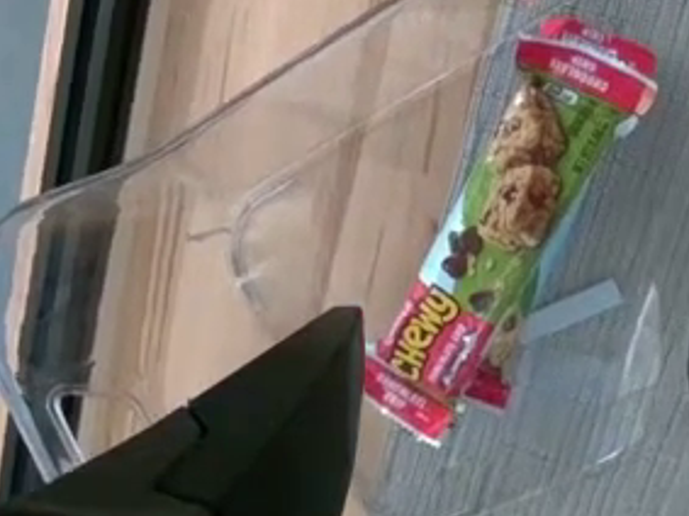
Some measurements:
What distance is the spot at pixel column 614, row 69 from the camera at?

Maybe 219 millimeters.

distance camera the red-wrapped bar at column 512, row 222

Looks like 233 millimeters.

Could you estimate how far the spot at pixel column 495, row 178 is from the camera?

Roughly 233 millimeters.

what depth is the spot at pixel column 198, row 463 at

Somewhere near 68 millimeters.

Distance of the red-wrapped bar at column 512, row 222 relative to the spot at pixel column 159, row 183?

~152 millimeters

